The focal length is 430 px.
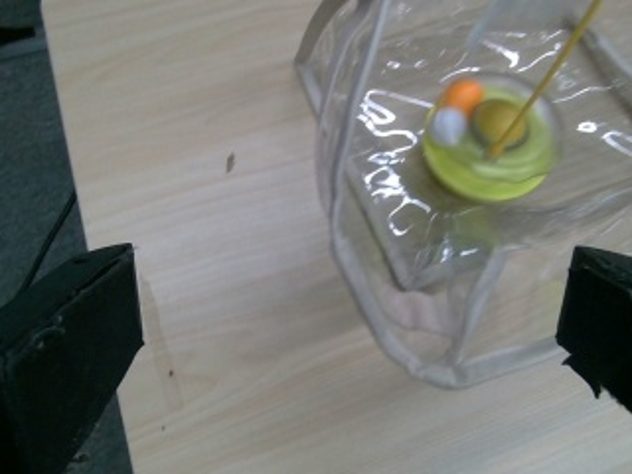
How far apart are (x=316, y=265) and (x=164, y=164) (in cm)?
13.6

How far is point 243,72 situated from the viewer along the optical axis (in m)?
0.346

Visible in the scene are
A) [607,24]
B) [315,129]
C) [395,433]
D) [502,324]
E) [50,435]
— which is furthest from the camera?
[607,24]

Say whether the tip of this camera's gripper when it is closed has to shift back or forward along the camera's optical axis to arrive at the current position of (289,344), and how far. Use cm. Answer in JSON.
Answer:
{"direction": "forward", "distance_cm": 16.5}

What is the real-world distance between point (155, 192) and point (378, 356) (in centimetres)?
19.4

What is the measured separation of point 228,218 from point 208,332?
3.17 inches

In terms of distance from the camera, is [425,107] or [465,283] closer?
[465,283]

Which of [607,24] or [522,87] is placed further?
[607,24]

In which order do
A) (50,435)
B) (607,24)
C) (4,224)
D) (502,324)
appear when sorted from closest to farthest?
(50,435)
(502,324)
(607,24)
(4,224)

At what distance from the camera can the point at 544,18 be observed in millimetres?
373

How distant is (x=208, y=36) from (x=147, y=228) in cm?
17.4

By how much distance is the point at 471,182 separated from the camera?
27.8cm

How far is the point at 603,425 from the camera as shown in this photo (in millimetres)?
272

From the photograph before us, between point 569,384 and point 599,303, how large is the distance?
0.244 metres

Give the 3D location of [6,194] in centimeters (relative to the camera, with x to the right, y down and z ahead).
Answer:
(-71.3, -9.8, 97.1)

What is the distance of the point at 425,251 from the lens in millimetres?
298

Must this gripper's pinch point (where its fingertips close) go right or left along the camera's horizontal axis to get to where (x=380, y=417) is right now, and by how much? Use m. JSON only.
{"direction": "right", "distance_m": 0.032}

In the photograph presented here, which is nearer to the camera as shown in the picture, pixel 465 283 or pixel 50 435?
pixel 50 435

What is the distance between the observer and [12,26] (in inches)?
44.13

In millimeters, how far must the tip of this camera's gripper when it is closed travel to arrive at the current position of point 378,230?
193

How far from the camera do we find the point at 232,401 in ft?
0.872

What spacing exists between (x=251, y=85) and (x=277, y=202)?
0.104 meters

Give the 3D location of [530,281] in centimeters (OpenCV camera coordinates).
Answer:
(15.0, 3.1, 30.0)

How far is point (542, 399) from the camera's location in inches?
10.86

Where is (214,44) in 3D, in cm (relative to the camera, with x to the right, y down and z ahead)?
(-8.5, -16.0, 35.4)

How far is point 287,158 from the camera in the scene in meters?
0.322

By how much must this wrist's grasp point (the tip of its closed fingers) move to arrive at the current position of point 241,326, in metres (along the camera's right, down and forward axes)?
(-0.057, 0.051, 0.167)
